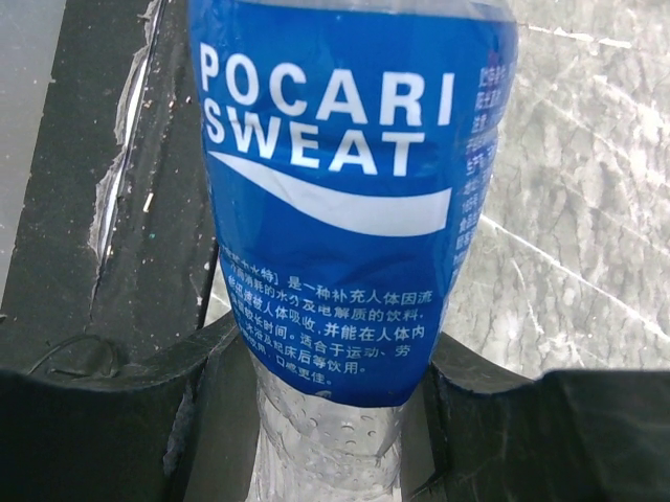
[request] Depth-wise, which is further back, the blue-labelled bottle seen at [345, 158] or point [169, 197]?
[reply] Point [169, 197]
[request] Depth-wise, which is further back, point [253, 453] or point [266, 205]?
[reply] Point [253, 453]
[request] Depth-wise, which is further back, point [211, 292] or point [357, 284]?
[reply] Point [211, 292]
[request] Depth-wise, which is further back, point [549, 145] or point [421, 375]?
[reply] Point [549, 145]
